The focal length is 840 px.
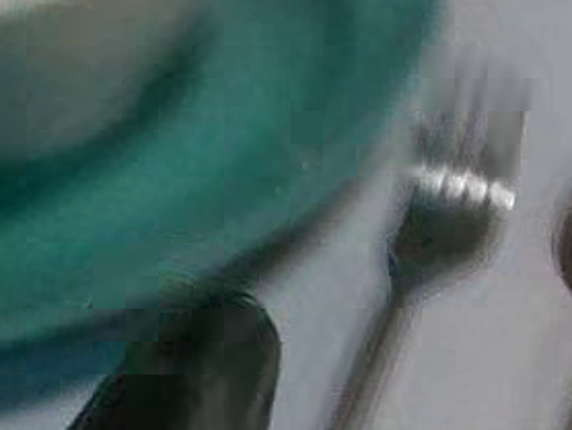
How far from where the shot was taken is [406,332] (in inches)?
6.25

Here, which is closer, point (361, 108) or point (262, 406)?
point (262, 406)

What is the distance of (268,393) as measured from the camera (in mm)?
102

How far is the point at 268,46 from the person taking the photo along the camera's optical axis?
22.4 centimetres

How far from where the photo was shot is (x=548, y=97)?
0.669 feet

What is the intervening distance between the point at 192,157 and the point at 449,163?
0.196 feet

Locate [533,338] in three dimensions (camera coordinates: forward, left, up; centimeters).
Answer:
(15.4, -4.7, -2.4)

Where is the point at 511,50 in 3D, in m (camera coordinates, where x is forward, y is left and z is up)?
(0.222, -0.061, 0.044)

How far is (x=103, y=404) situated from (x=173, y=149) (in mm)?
133

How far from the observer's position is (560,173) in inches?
7.19

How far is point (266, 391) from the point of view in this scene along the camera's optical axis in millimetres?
101

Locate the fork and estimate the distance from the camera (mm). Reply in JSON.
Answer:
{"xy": [383, 340], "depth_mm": 158}

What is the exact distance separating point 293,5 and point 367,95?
59 millimetres

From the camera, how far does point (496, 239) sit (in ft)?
0.564

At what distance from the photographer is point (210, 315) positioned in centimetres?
9.4

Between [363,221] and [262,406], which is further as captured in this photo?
[363,221]
